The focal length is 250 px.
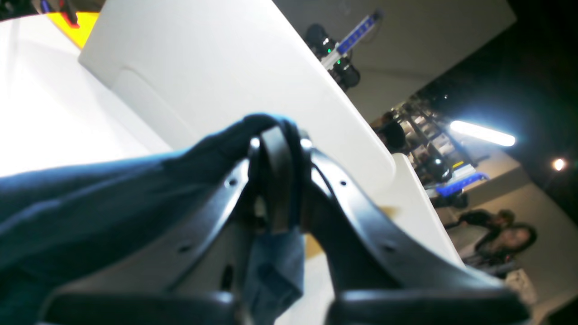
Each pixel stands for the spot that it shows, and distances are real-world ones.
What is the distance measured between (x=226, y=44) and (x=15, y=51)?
438 millimetres

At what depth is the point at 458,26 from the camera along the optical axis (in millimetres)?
1911

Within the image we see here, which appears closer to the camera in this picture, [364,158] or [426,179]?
[364,158]

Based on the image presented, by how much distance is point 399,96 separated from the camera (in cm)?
227.1

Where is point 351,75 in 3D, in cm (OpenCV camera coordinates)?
(31.6, -44.1, 126.3)

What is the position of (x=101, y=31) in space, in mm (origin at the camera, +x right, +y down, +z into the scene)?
(-428, -298, 561)

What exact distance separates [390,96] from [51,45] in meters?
2.29

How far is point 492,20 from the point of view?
185.5 cm

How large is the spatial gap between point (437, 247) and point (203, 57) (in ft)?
2.15

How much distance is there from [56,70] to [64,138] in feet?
0.62

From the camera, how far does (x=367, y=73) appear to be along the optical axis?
2.20 meters

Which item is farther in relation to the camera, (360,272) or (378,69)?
(378,69)

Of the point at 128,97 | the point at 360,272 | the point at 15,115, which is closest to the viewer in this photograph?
the point at 360,272

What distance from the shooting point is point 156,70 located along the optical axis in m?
0.58

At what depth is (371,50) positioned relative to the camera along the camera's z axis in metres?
2.09

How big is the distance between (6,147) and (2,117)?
61 millimetres

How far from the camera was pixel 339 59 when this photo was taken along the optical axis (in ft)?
4.05

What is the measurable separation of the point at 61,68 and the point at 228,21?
0.41 m

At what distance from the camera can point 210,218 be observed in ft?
0.23

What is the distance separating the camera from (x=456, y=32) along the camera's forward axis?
1.94 meters

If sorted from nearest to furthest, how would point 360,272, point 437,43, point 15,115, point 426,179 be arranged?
point 360,272
point 15,115
point 426,179
point 437,43

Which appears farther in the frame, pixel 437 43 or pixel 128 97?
pixel 437 43

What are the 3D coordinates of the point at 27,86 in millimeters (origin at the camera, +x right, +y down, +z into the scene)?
(-524, -153, 490)
